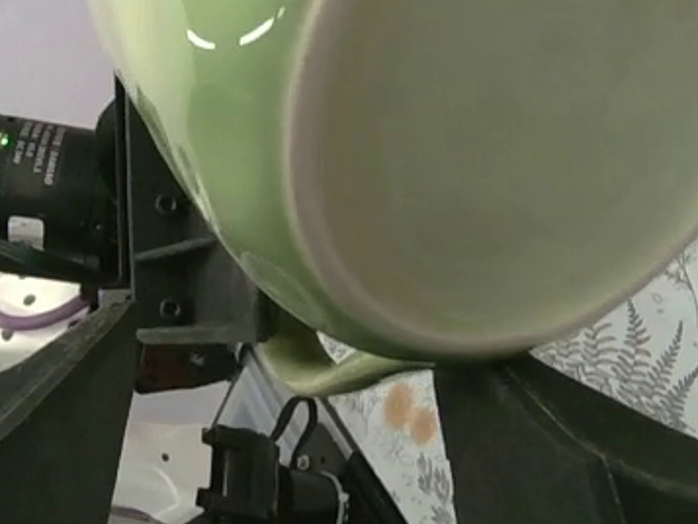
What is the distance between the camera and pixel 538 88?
0.098 metres

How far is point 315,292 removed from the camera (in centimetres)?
9.7

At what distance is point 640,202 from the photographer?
115 millimetres

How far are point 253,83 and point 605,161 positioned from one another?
2.06 inches

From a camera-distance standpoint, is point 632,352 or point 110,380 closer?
point 110,380

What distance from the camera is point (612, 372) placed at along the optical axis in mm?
479

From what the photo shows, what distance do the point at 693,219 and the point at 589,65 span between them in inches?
1.34

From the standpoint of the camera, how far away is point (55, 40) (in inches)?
28.64

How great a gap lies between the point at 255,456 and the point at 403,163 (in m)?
0.536

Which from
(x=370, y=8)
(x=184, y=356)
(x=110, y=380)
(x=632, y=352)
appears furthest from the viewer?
(x=632, y=352)

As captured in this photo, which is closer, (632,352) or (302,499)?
(632,352)

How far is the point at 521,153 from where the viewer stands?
10.2 centimetres

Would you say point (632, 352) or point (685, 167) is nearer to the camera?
point (685, 167)

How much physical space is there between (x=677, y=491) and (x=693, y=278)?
0.428 m

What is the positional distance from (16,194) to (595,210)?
0.749ft

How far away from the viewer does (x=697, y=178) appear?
0.382 feet

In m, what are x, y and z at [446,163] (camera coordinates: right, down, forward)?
(0.012, -0.012, 0.097)

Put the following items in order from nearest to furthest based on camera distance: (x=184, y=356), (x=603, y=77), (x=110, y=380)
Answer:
(x=603, y=77) → (x=110, y=380) → (x=184, y=356)

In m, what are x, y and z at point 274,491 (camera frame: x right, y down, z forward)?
(-0.058, 0.178, 0.603)

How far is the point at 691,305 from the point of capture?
0.448m

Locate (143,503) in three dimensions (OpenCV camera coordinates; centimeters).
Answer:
(-14.9, 17.4, 55.5)

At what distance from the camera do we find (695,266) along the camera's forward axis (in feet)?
1.490
